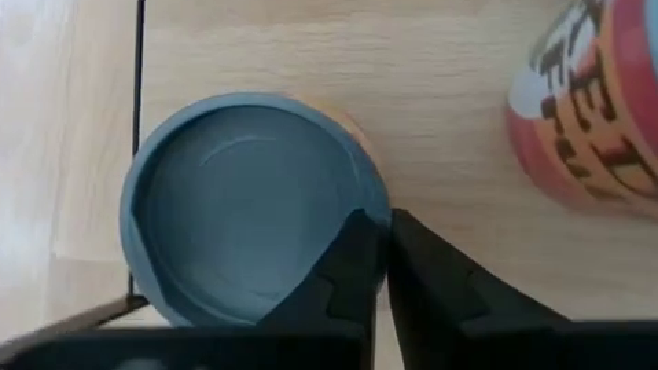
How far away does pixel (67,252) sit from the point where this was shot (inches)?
8.3
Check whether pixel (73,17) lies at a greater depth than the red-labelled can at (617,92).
yes
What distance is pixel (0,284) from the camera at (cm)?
21.7
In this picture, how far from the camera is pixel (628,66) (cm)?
5.9
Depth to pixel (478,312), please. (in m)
0.062
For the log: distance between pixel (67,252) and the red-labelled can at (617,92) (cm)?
22.4
